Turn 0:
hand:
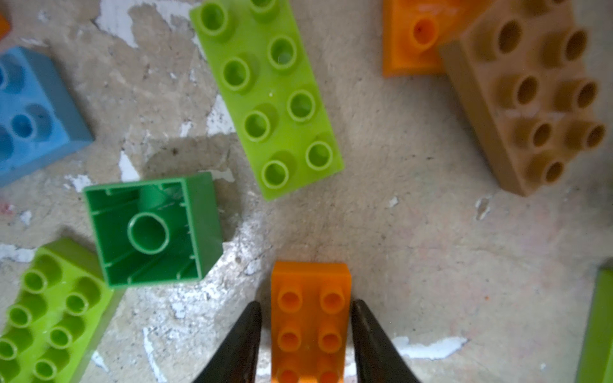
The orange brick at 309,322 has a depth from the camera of 8.5 centimetres.
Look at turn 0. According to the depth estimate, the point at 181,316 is 9.8 centimetres from the camera.
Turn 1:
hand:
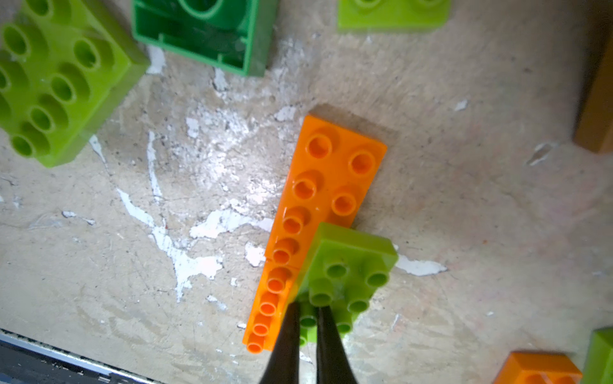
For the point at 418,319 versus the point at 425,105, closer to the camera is the point at 425,105.
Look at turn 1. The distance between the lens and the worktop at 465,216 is 9.7 centimetres.
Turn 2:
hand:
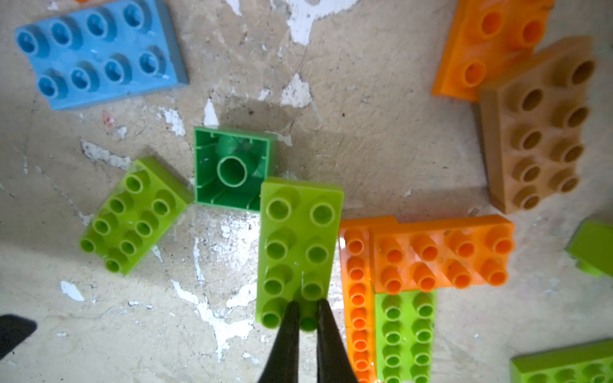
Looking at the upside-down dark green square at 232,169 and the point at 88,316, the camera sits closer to the upside-down dark green square at 232,169.
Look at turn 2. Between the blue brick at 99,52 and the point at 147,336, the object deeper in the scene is the point at 147,336.
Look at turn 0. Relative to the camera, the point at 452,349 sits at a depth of 10.2 centimetres.
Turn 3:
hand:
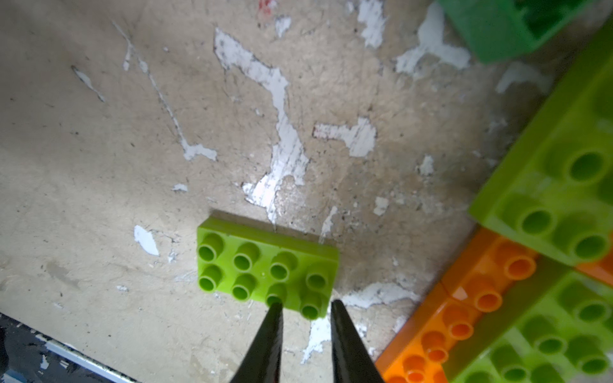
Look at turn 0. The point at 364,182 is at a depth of 8.8 centimetres.
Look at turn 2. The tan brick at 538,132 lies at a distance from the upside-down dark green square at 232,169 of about 12.5 centimetres.
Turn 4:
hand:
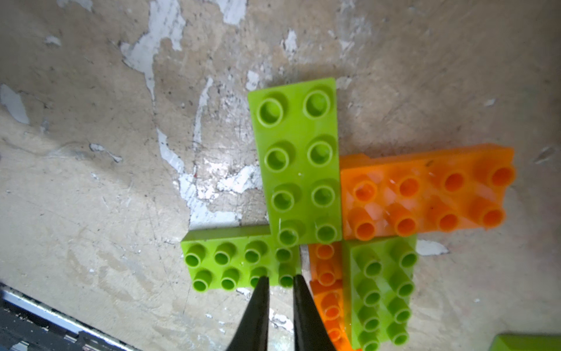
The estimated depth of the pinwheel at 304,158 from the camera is 7.7 centimetres.
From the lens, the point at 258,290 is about 8.3 centimetres away.
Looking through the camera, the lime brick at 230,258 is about 10.2 centimetres away.
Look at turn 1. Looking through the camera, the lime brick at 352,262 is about 8.1 centimetres away.
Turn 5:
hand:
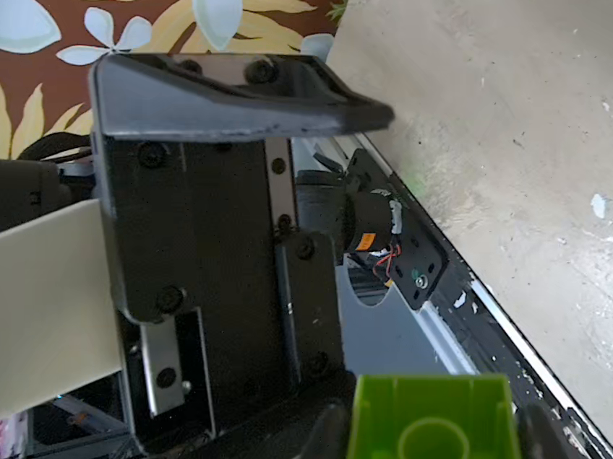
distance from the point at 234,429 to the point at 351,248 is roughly 35.2 centimetres
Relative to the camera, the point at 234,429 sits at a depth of 17.7 centimetres.
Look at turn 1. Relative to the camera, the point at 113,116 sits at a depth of 9.0 centimetres.
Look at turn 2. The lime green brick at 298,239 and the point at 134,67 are 9.8 centimetres apart.
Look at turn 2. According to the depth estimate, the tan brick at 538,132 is 8.4 centimetres from the camera.
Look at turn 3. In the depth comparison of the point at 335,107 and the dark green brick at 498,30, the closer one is the dark green brick at 498,30.
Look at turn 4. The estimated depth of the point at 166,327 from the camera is 14.2 centimetres.
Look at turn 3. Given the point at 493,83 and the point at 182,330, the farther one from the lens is the point at 182,330.
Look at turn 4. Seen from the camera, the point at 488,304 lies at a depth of 12.0 centimetres.
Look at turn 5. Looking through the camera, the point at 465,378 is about 9.3 centimetres away.
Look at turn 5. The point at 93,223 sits 16.9 centimetres from the camera.
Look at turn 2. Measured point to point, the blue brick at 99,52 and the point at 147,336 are 16.8 centimetres apart.
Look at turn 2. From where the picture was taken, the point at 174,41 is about 9.5 centimetres away.
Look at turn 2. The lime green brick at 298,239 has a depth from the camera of 8.6 centimetres.
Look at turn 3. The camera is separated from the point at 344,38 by 7.2 centimetres.
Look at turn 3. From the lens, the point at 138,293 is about 12.9 centimetres away.
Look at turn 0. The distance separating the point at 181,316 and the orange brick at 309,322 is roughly 6.0 centimetres.
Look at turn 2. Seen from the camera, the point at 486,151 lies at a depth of 9.9 centimetres.
